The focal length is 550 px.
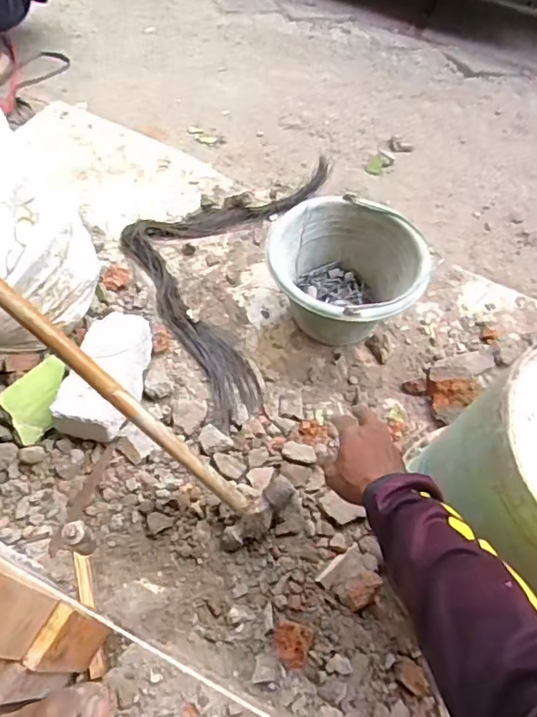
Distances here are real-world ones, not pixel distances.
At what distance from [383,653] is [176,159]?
3.487ft

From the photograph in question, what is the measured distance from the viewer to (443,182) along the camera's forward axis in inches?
60.53

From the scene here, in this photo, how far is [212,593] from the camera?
0.759 meters

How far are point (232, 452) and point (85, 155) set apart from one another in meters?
0.763

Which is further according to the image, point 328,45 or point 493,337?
point 328,45

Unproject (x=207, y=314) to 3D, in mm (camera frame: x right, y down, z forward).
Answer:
(-111, -81, 1006)

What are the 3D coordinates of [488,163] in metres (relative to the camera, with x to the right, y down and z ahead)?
(0.638, -0.565, 1.591)

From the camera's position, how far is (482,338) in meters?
1.033

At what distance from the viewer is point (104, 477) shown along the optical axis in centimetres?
82.8

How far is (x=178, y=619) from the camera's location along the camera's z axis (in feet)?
2.429

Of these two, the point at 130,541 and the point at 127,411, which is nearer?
the point at 127,411

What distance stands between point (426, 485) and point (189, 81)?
5.128ft

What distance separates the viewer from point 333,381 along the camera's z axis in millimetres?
953

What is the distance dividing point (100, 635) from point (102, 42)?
70.07 inches

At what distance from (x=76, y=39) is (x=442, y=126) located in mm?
1192

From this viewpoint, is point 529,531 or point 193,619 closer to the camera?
point 529,531

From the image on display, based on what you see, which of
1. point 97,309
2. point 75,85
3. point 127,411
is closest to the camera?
point 127,411

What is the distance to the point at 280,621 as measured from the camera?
2.392ft

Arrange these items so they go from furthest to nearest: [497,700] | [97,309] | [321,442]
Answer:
[97,309], [321,442], [497,700]

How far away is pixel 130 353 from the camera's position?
0.882 metres

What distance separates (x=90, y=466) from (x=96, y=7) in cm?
174.5

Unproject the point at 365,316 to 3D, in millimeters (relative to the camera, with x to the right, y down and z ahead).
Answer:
(145, -62, 820)

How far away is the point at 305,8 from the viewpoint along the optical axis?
204.3 centimetres
